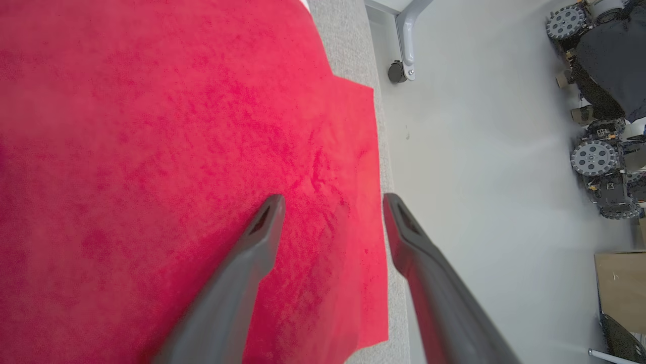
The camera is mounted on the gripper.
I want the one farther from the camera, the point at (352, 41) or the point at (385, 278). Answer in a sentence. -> The point at (352, 41) is farther.
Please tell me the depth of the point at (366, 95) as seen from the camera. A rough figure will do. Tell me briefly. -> Maybe 18 cm.
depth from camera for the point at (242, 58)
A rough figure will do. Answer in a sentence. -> Its depth is about 11 cm.
